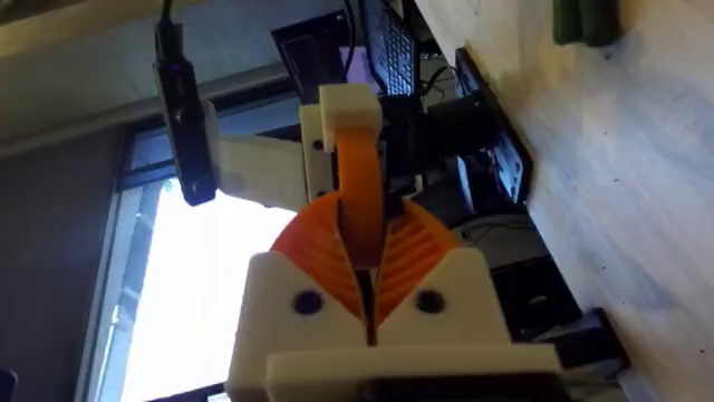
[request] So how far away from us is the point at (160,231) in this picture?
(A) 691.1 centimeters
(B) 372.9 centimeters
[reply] B
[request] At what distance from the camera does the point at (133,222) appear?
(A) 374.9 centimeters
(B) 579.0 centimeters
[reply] A
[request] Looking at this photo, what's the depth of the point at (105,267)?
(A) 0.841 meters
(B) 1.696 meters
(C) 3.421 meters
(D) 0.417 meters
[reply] C
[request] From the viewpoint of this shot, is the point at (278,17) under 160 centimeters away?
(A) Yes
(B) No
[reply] B
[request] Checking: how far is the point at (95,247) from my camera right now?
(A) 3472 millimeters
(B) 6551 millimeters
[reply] A
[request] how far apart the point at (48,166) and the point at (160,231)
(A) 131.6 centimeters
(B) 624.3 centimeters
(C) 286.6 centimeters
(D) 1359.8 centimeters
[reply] A
